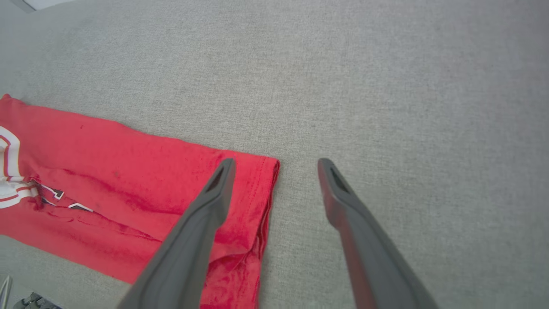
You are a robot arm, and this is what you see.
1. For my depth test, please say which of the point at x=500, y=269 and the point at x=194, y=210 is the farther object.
point at x=500, y=269
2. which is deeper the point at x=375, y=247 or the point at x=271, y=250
point at x=271, y=250
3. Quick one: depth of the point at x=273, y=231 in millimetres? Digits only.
179
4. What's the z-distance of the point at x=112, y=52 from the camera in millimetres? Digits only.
299
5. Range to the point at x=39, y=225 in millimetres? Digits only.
222
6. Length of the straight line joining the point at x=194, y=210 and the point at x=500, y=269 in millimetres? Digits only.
215
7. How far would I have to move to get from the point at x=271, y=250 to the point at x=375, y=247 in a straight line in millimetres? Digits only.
127
